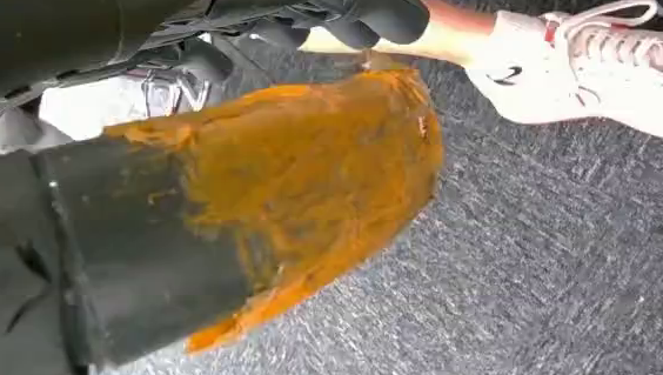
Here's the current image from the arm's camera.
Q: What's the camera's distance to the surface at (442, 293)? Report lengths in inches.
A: About 23.3 inches
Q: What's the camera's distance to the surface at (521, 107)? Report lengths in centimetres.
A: About 47.7 centimetres
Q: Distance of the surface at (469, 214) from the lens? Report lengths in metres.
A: About 0.571 metres
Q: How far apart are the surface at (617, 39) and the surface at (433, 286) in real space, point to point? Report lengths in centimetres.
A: About 31.8 centimetres
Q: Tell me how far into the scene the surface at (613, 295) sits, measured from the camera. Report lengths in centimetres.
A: About 47.0 centimetres
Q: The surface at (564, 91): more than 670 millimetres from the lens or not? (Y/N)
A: N
